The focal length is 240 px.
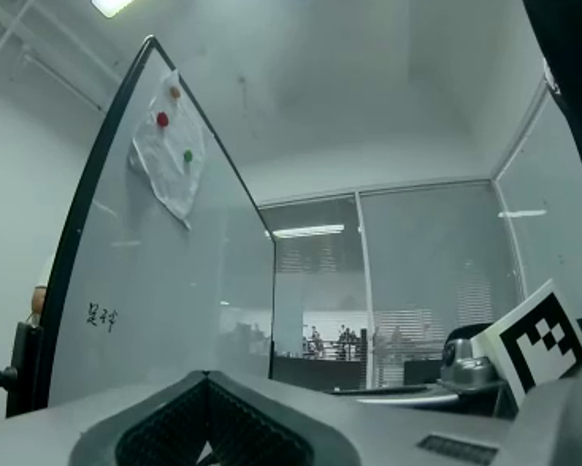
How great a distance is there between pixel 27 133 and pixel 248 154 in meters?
2.12

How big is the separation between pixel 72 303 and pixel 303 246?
1.88m

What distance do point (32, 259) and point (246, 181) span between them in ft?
6.71

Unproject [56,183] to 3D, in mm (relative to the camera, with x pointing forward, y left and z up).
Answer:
(1362, 1906, 493)

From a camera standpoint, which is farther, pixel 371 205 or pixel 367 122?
pixel 367 122

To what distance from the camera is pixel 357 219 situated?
2025mm

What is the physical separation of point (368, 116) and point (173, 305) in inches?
102.64

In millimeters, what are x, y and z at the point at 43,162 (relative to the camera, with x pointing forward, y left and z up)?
(1253, 1954, 671)

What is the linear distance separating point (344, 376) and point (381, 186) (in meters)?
1.50

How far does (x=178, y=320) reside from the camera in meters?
0.37

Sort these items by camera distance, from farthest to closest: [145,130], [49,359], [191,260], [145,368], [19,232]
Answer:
[19,232] > [191,260] > [145,130] > [145,368] > [49,359]

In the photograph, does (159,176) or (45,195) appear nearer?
(159,176)

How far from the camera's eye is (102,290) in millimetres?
210

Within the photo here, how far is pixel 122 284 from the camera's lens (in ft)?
0.81

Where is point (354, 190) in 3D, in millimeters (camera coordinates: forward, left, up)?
(2105, -538, 352)

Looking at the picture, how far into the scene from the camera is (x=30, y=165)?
1.14 metres

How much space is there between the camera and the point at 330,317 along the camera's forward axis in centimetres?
176.1

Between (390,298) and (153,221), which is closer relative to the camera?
(153,221)

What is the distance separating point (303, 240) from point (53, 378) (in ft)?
6.35

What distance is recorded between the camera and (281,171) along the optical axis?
2.33 m

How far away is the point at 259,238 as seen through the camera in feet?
3.38

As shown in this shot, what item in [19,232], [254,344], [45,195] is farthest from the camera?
[45,195]

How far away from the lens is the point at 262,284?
1.03m
